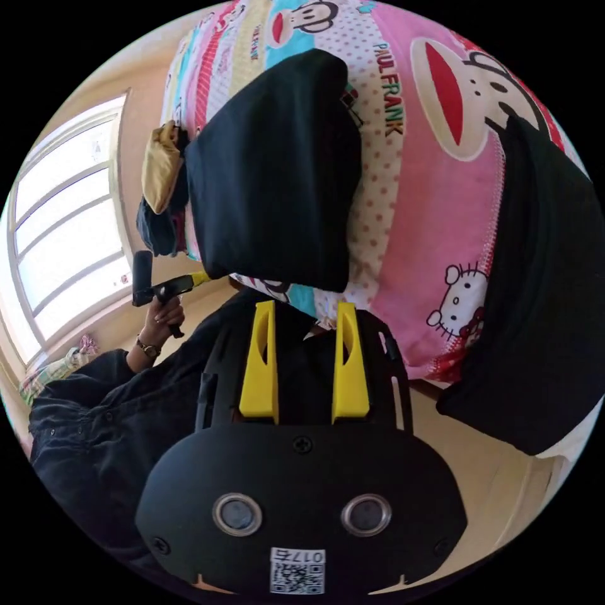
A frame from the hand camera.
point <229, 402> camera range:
0.06 metres
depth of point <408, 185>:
0.13 metres
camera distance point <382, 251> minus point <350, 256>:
-0.03 metres
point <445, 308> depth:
0.15 metres
